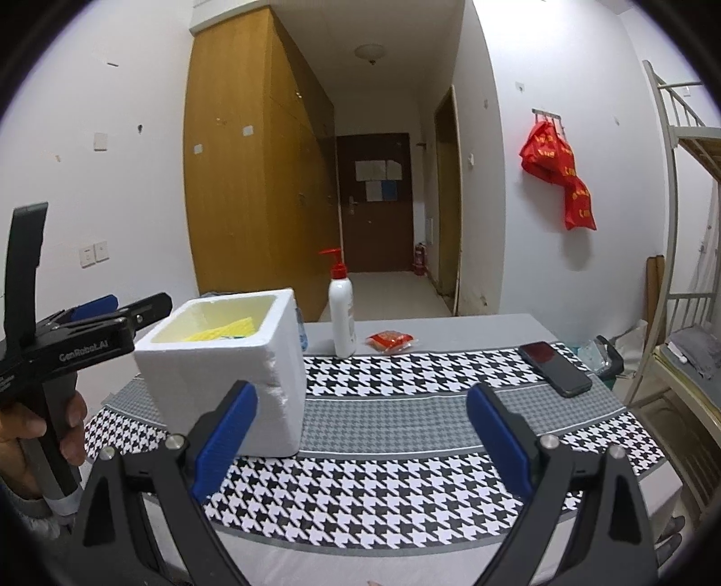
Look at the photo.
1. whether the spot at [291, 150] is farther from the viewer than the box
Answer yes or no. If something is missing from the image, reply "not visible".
Yes
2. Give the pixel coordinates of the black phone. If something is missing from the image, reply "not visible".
[554, 367]
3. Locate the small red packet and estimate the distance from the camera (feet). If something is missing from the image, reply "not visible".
[390, 339], 1.7 ft
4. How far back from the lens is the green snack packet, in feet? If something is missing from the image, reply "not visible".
not visible
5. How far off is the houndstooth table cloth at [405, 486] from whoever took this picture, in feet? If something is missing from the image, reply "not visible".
Roughly 0.8 ft
